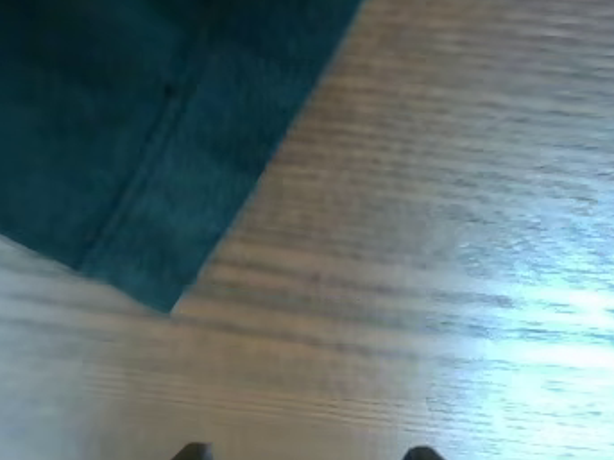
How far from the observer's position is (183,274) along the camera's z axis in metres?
0.141

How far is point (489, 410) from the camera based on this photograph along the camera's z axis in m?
0.151

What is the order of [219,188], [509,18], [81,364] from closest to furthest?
[509,18], [219,188], [81,364]

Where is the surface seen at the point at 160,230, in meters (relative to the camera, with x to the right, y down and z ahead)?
(-0.034, 0.000, 0.135)

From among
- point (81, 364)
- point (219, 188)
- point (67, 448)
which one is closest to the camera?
point (219, 188)

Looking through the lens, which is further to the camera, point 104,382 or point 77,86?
point 104,382

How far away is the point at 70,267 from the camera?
5.67 inches

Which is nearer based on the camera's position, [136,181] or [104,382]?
[136,181]

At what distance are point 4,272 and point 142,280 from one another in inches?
1.46

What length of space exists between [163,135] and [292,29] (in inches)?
1.37

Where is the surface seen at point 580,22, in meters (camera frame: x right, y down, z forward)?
(0.048, -0.036, 0.103)

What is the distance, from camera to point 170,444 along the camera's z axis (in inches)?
6.86

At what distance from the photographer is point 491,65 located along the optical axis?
10.8 cm

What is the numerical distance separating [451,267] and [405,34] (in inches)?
2.04

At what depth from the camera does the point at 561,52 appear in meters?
0.106

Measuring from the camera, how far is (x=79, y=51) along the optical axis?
11.6cm

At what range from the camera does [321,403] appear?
0.516 feet

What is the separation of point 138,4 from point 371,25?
43 millimetres

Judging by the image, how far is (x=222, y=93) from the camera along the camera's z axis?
0.117m

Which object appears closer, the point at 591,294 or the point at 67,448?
the point at 591,294

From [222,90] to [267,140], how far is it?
0.044ft

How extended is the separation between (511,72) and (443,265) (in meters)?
0.044

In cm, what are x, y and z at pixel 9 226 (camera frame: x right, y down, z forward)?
(-7.2, -0.1, 14.0)
